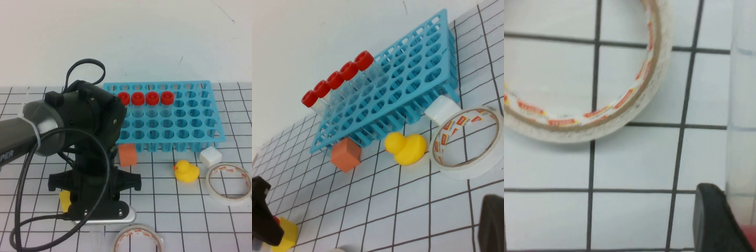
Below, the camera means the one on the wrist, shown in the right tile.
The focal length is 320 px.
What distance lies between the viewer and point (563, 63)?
6.03 inches

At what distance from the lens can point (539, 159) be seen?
0.554 ft

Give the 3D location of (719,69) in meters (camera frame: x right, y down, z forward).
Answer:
(0.045, -0.029, 0.161)

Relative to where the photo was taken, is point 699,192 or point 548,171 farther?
point 548,171

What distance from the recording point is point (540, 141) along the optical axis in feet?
0.544

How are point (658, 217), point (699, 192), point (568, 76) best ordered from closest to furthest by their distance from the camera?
point (699, 192), point (568, 76), point (658, 217)

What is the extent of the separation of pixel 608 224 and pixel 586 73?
8.7 cm

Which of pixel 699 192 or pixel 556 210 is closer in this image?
pixel 699 192

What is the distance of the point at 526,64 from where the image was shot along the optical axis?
5.99 inches

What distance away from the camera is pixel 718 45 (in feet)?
0.515

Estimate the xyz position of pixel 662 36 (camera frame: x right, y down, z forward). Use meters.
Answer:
(0.014, -0.039, 0.139)

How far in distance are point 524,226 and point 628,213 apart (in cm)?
5.9

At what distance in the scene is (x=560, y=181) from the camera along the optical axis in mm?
174

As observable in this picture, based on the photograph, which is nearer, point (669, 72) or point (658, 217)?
point (669, 72)

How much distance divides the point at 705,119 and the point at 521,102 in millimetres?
93

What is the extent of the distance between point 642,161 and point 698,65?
2.29 inches

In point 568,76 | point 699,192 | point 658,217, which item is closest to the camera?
point 699,192

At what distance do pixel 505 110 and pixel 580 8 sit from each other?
58 mm

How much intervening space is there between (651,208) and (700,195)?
85mm

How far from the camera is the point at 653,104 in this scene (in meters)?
0.164

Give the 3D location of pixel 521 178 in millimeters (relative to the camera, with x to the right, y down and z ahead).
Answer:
(-58, 28, 171)

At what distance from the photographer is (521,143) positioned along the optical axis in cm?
16.6

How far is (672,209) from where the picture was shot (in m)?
0.185
